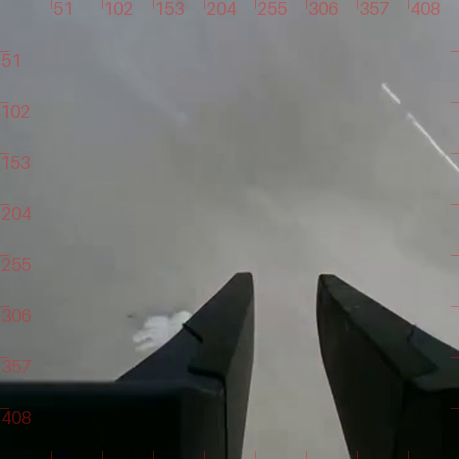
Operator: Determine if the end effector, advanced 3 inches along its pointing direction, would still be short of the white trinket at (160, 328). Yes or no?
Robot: Yes
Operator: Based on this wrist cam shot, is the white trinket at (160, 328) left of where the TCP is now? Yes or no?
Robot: Yes
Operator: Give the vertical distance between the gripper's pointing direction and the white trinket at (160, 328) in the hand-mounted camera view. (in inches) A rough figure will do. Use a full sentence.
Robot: In the tool frame, the up-or-down offset from the tool line to the white trinket at (160, 328) is 3 inches down.
